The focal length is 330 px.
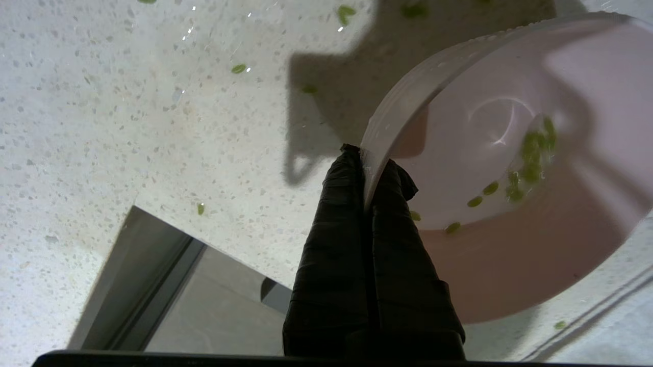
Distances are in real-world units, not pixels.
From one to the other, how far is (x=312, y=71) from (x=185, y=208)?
120mm

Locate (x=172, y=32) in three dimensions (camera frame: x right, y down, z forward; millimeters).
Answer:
(-76, -77, 166)

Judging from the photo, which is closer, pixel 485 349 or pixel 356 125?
pixel 356 125

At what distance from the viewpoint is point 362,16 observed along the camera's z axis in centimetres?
16.4

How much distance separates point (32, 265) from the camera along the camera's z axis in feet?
0.829

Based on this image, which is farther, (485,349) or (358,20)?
(485,349)

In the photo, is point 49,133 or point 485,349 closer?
point 49,133

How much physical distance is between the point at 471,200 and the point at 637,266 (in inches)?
6.35

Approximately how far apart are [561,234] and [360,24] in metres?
0.147

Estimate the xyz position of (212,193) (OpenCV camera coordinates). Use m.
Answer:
(-0.070, 0.004, 0.211)

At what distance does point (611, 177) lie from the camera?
15.4 cm

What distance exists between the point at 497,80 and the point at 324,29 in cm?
8.6

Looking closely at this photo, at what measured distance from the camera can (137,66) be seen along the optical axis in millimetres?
175

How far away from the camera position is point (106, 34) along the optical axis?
0.168m

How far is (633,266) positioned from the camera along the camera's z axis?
0.242m

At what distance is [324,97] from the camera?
0.183m

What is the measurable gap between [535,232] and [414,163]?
7.3cm

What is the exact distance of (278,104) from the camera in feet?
0.602

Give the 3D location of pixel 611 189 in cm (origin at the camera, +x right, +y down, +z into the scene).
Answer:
(13.5, 0.2, 15.5)

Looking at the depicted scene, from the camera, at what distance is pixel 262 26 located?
0.164 meters

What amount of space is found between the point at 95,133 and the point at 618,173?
0.893ft
